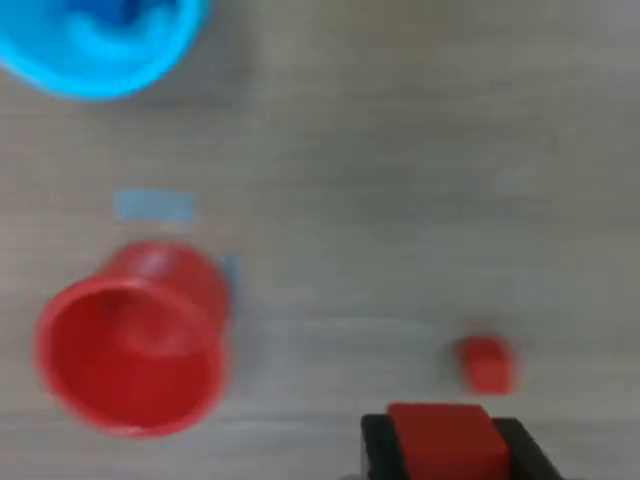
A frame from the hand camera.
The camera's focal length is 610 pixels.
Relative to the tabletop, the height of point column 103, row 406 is 63 mm.
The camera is 332 mm above the tabletop.
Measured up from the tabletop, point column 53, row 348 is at 73 mm.
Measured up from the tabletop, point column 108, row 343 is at 25 mm.
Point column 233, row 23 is 0 mm above the tabletop.
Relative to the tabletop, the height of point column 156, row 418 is 64 mm.
